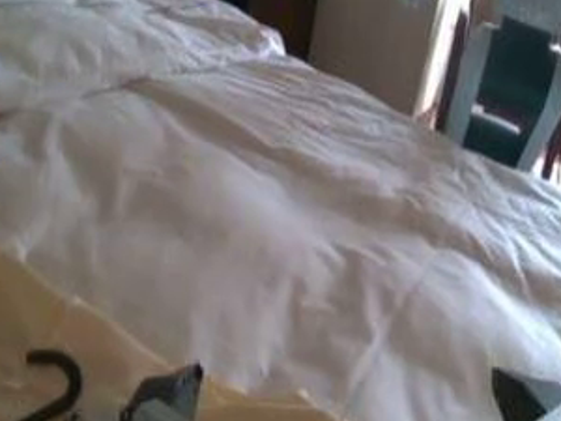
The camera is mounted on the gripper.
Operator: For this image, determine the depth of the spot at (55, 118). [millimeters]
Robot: 904 millimeters
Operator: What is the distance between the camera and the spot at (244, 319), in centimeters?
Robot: 65.2 centimeters
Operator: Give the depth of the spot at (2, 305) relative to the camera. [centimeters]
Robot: 55.9 centimeters
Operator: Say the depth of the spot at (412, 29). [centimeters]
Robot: 317.7 centimeters
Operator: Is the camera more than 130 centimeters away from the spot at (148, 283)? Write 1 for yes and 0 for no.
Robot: 0
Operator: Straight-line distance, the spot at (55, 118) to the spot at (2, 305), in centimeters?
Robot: 39.2 centimeters
